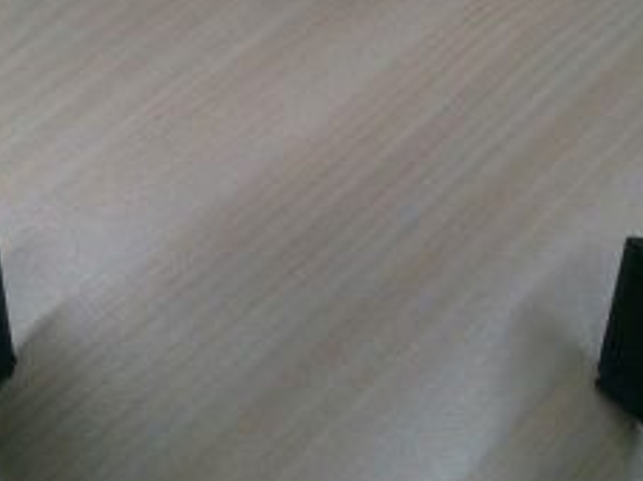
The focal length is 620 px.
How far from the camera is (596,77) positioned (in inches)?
5.11

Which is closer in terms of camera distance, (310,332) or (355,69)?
(310,332)

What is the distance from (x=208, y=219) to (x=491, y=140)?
0.183ft

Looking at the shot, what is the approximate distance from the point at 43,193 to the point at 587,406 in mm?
98

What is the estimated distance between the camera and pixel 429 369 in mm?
101

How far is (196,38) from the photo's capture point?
125mm

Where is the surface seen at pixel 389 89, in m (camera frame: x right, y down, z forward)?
(0.013, -0.030, 0.124)

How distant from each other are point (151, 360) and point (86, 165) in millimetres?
39

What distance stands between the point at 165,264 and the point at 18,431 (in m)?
0.035

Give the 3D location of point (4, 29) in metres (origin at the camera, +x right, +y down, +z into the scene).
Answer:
(-0.067, -0.044, 0.121)

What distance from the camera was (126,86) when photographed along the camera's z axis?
0.388 feet

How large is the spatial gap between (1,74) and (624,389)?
123 mm

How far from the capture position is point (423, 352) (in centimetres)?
10.2

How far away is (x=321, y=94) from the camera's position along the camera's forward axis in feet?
0.399

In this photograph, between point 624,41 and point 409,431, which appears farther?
point 624,41

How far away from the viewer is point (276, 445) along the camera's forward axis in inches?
3.69

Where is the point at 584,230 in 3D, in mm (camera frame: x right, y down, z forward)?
(46, -2, 115)

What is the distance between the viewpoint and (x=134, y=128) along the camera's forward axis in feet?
0.375

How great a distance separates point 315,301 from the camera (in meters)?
0.104

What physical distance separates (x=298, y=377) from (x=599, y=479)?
4.7 centimetres
